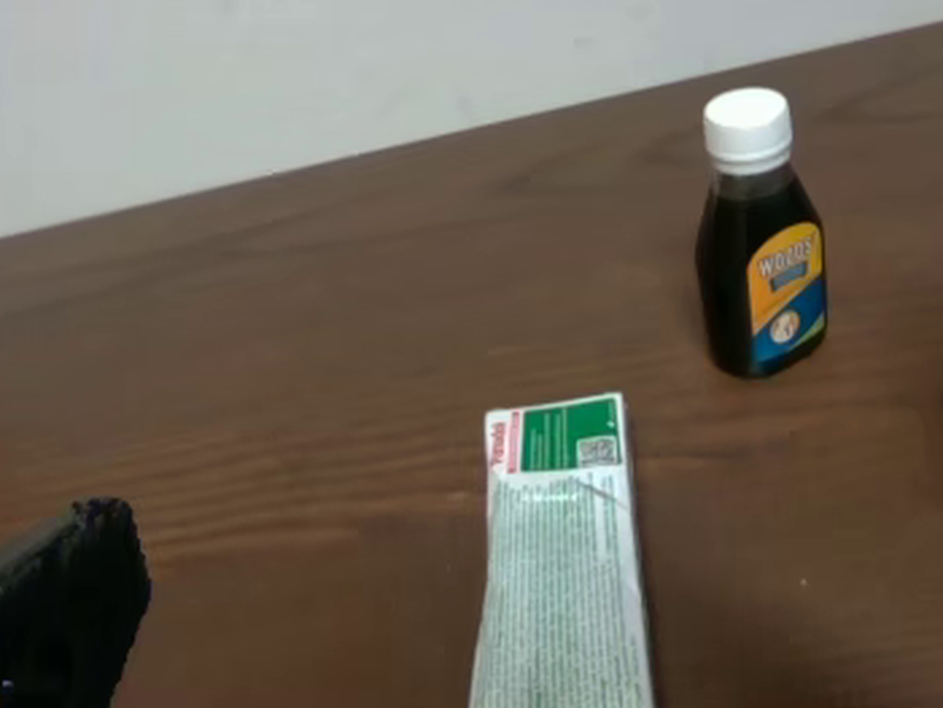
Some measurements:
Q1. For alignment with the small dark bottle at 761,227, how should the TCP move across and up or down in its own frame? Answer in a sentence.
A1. The alignment correction needed for the small dark bottle at 761,227 in the gripper frame is 8.1 centimeters right and 6.6 centimeters down.

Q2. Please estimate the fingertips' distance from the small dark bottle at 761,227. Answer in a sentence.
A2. Measured from the fingertips, the small dark bottle at 761,227 is 23.7 centimeters away.

